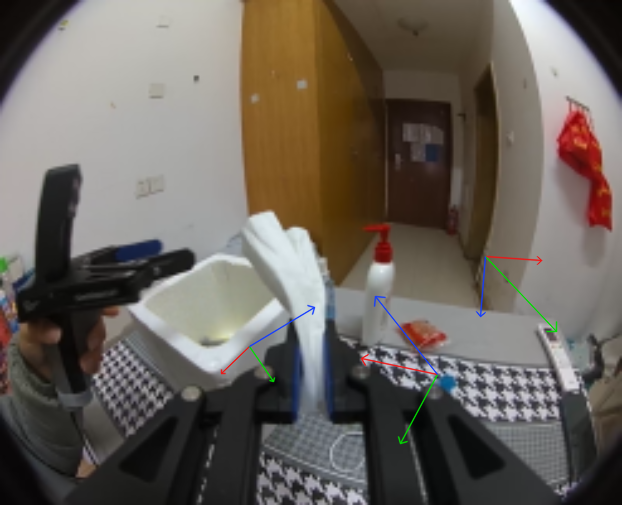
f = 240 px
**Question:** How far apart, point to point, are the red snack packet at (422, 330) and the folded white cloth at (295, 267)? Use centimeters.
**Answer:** 33.7

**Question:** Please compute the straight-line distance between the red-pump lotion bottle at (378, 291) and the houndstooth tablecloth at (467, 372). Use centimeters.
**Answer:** 20.6

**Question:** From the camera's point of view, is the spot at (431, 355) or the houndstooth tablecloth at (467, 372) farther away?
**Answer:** spot at (431, 355)

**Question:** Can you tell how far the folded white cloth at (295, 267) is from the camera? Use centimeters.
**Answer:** 12.0

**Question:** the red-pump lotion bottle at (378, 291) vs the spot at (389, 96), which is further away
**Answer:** spot at (389, 96)

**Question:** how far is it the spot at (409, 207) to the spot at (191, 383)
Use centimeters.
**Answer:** 384.2

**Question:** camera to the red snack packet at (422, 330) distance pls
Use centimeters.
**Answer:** 36.8

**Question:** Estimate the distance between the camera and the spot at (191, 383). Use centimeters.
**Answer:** 19.5

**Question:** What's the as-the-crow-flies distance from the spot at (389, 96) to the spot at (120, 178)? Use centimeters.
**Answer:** 368.7

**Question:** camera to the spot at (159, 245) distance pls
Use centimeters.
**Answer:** 24.1

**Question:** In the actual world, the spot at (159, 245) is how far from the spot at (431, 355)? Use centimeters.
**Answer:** 43.0

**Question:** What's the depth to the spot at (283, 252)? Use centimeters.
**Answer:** 12.6

